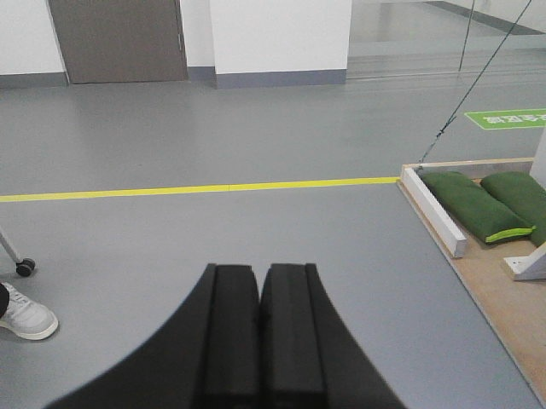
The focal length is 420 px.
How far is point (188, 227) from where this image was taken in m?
1.641

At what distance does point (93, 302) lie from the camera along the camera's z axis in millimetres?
1319

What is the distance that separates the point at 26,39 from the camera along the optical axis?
3091 mm

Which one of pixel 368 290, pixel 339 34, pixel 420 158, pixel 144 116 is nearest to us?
pixel 368 290

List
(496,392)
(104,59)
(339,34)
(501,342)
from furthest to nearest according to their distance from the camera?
(104,59), (339,34), (501,342), (496,392)

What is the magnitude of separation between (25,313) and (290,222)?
91.8 centimetres

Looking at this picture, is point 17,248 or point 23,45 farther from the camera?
point 23,45

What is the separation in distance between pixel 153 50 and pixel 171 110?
0.714m

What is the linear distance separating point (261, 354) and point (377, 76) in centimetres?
331.2

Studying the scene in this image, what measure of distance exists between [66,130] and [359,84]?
196.6 centimetres

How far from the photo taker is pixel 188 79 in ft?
10.755

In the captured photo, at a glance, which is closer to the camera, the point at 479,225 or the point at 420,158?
the point at 479,225

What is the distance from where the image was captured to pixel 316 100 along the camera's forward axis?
2.801 meters

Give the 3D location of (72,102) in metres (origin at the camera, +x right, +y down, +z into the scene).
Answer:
(-1.310, -0.577, 2.934)

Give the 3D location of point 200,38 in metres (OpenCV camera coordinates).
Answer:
(-0.453, -1.092, 3.135)

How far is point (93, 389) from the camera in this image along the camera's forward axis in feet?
0.275

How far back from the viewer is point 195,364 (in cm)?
8.8

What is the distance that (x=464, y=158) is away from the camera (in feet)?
6.807

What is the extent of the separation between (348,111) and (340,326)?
2604mm

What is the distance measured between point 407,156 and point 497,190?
498 mm

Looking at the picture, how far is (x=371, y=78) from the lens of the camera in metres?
3.134

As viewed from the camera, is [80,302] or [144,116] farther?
[144,116]

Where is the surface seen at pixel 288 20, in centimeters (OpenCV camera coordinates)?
(18.0, -112.0, 287.0)
